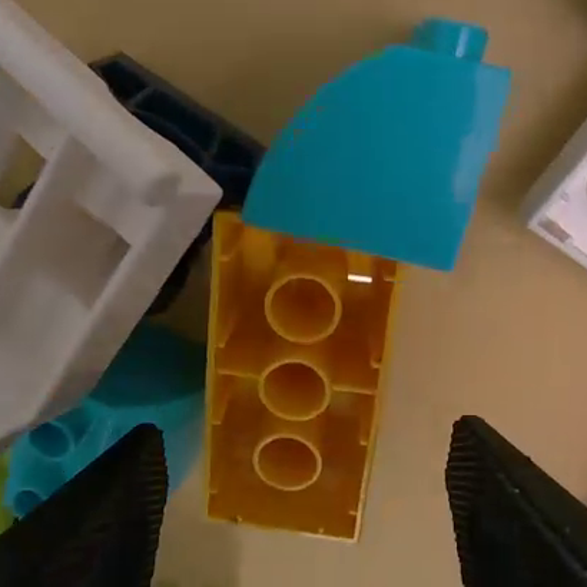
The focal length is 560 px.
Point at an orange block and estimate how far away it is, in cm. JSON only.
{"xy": [294, 390], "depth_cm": 10.5}
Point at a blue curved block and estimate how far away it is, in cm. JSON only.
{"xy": [380, 156], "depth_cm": 7.7}
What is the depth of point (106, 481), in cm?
7.0
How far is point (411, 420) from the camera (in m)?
0.13
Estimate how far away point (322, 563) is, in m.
0.15
